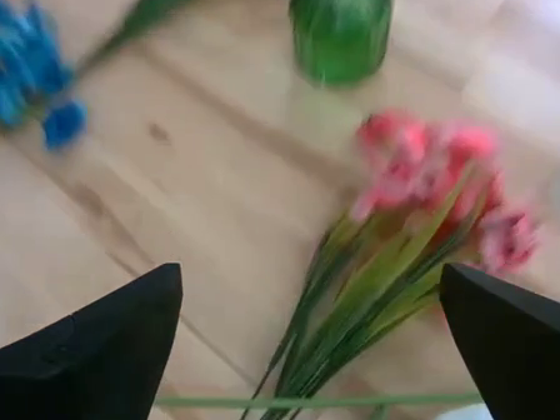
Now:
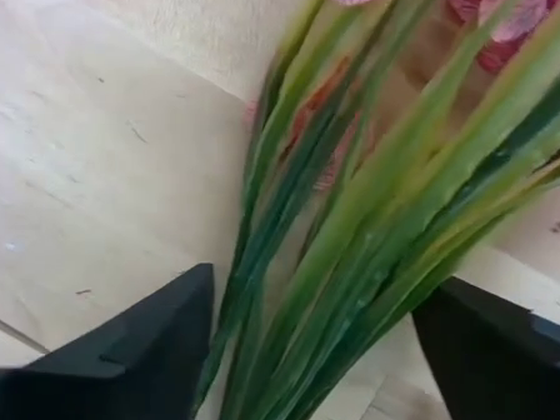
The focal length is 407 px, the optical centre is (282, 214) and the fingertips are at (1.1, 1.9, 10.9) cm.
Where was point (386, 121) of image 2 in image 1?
[368, 256]
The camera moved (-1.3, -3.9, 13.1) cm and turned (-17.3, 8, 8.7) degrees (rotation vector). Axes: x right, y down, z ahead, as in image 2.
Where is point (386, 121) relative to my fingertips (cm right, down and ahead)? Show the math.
Match in image 1: (368, 256)
Lens distortion: small
Without the rotation = (368, 256) rotated by (17.3, -8, -8.7) degrees = (307, 123)
Shift in x = 307 - 386 = -79 px
Pixels from centre = 307 - 282 = 25 px
Depth = (focal length * move right - pixels from centre * move ahead) / shift = (407 * (-1.3) - 25 * 13.1) / (-79) = (-529.1 - 327.5) / (-79) = -856.6 / (-79) = 10.8 cm
Right of the camera = (x - centre x) * depth / focal length = (386 - 282) * 10.8 / 407 = 2.8 cm
Down from the camera = (y - centre y) * depth / focal length = (121 - 214) * 10.8 / 407 = -2.5 cm
From the fingertips = (right, down, depth) - fingertips = (2.8, -2.5, 10.8) - (1.1, 1.9, 10.9) = (1.7, -4.4, -0.1) cm
Between the fingers? no
